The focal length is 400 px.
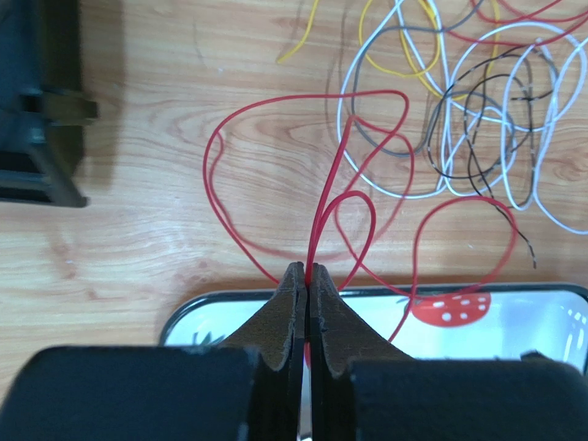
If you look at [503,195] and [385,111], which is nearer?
[385,111]

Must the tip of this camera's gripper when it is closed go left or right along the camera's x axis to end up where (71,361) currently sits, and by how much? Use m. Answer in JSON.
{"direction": "left", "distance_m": 0.024}

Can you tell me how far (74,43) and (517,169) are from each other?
1.007 feet

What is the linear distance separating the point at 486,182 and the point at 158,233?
23.4 cm

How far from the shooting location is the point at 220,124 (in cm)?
26.3

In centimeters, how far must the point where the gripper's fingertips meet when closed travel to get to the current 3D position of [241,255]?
14.3

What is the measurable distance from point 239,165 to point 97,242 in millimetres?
108

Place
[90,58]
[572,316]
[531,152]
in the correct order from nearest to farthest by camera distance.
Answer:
[90,58] → [531,152] → [572,316]

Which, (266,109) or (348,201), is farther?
(348,201)

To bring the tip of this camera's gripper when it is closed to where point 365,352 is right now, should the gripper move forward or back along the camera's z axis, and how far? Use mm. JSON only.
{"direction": "back", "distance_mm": 74}

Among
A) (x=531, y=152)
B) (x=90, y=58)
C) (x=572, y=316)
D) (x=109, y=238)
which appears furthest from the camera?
(x=572, y=316)

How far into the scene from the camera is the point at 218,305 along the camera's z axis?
0.899ft

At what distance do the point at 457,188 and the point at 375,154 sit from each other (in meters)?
0.070

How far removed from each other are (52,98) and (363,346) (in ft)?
0.608

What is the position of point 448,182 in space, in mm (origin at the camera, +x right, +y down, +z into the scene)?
(113, -28, 287)

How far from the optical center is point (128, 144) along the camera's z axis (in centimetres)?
25.9

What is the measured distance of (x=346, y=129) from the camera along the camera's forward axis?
0.272m

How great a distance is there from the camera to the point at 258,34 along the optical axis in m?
0.253

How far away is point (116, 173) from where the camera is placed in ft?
0.861

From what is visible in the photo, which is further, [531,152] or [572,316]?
[572,316]

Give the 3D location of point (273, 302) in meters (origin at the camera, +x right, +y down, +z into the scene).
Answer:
(-0.005, 0.021, 0.103)

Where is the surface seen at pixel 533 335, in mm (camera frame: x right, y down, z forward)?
(204, 98, 327)

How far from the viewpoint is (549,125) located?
288 millimetres

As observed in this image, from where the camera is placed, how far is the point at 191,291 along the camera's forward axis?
11.28 inches

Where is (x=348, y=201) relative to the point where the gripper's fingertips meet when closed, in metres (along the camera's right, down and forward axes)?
(0.033, -0.034, 0.136)

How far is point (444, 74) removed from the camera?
271 mm

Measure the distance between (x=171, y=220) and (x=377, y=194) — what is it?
0.145 meters
